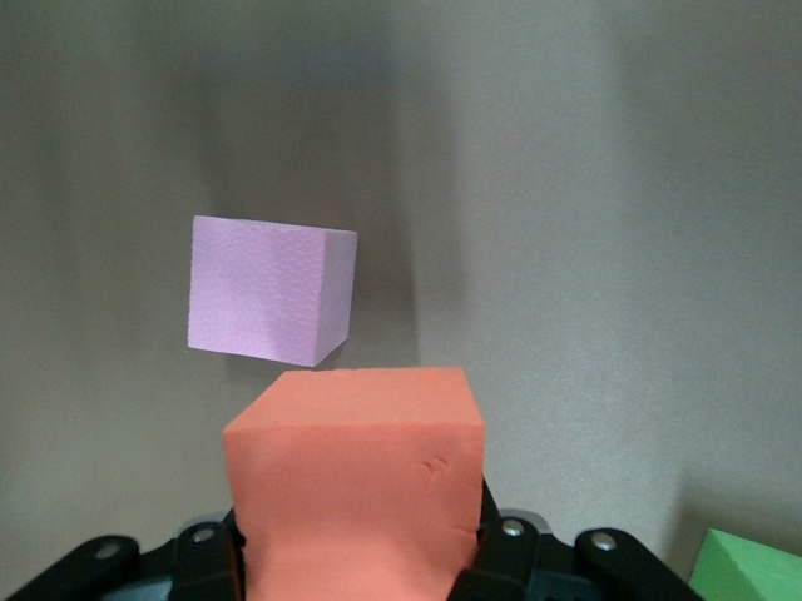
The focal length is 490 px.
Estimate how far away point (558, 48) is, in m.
0.23
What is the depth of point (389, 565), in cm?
11.5
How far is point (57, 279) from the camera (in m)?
0.29
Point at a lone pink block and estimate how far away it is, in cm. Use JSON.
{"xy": [270, 288], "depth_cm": 20.7}
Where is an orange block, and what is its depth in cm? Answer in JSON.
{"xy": [357, 476], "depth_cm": 11.3}
